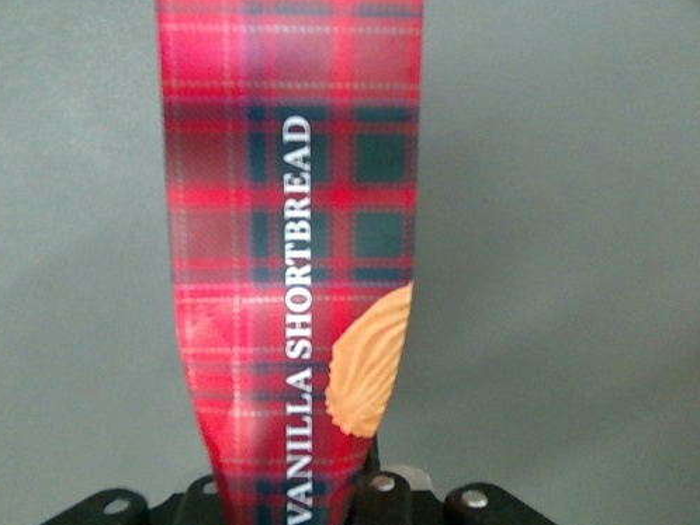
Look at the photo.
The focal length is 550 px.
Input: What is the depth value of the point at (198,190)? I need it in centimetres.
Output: 8.8 centimetres or so.
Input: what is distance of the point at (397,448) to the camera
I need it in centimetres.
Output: It's roughly 41.0 centimetres from the lens.
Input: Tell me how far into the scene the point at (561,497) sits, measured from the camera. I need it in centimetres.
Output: The point at (561,497) sits about 45.3 centimetres away.
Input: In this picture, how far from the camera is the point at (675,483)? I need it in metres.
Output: It's about 0.472 metres away.
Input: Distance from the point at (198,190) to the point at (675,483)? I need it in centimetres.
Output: Around 53.2 centimetres, point to point.
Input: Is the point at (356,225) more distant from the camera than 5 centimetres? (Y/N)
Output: Y.
